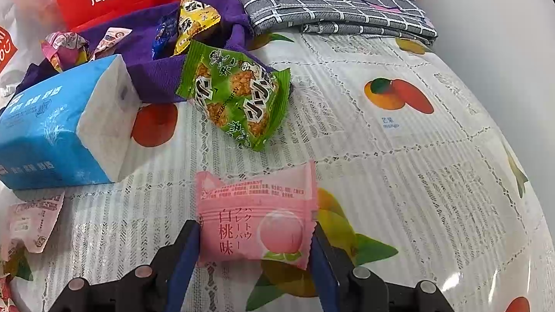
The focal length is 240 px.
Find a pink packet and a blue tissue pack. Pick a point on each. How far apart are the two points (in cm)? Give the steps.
Pink packet: at (263, 217), depth ≈ 10.6 cm
Blue tissue pack: at (65, 131), depth ≈ 10.5 cm
Gap in the image plane ≈ 12.2 cm
Depth gap = 10.6 - 10.5 = 0.1 cm
Straight-line distance = sqrt(gap in the image plane^2 + depth gap^2) = sqrt(12.2^2 + 0.1^2) = 12.2 cm
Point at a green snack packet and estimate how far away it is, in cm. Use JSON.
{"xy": [242, 98], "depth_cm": 14.8}
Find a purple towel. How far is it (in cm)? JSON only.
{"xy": [154, 79], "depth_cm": 17.5}
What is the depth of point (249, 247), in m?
0.10
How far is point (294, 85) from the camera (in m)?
0.20
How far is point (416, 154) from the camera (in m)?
0.15
